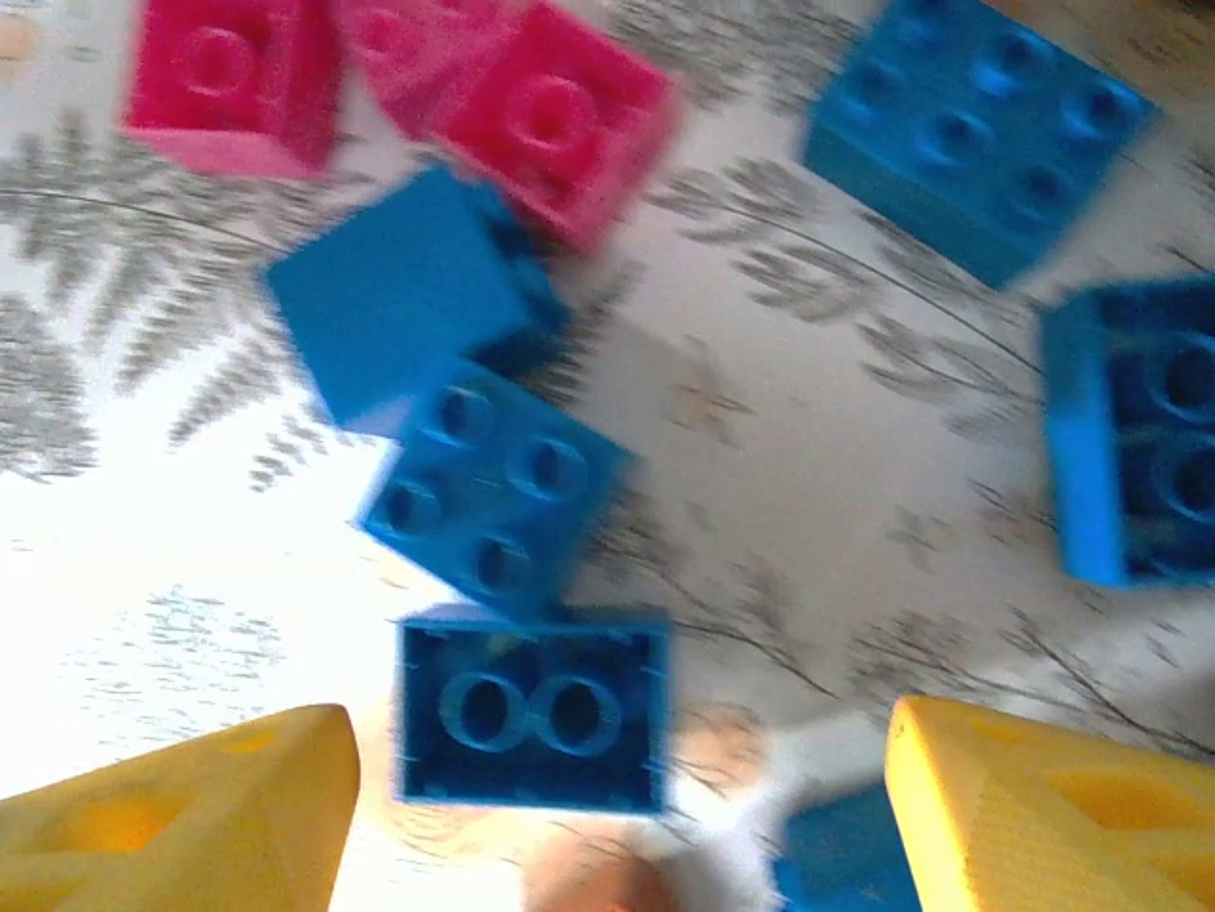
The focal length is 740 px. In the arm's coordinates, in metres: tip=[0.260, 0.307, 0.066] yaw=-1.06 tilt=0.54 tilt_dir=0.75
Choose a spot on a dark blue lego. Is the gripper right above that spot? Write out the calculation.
Dark blue lego: at (431, 274)
Going straight down, the gripper lands at: (646, 684)
Offset right in the image ≈ -0.033 m
Offset up in the image ≈ 0.068 m
Image right, in the arm's axes = (cos(yaw), sin(yaw)) = (cos(-1.06), sin(-1.06)) = (0.489, -0.872)
Image up, in the arm's axes = (-sin(yaw), cos(yaw)) = (0.872, 0.489)
Move = offset right × image right + offset up × image up = -0.033 × (0.489, -0.872) + 0.068 × (0.872, 0.489) = (0.043, 0.062) m
Target = tip + move = (0.260, 0.307) + (0.043, 0.062) = (0.303, 0.369) m
Distance to move = √(0.043² + 0.062²) = 0.075 m
Lined up (within 0.02 m)? 0.075 ≥ 0.02, so no
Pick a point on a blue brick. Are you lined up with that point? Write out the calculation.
Blue brick: at (542, 713)
Going straight down, the gripper lands at: (646, 684)
Offset right in the image ≈ -0.019 m
Offset up in the image ≈ -0.004 m
Image right, in the arm's axes = (cos(yaw), sin(yaw)) = (cos(-1.06), sin(-1.06)) = (0.489, -0.872)
Image up, in the arm's axes = (-sin(yaw), cos(yaw)) = (0.872, 0.489)
Move = offset right × image right + offset up × image up = -0.019 × (0.489, -0.872) + (-0.004) × (0.872, 0.489) = (-0.013, 0.015) m
Target = tip + move = (0.260, 0.307) + (-0.013, 0.015) = (0.247, 0.322) m
Distance to move = √((-0.013)² + 0.015²) = 0.01985 m
Lined up (within 0.02 m)? 0.01985 < 0.02, so yes
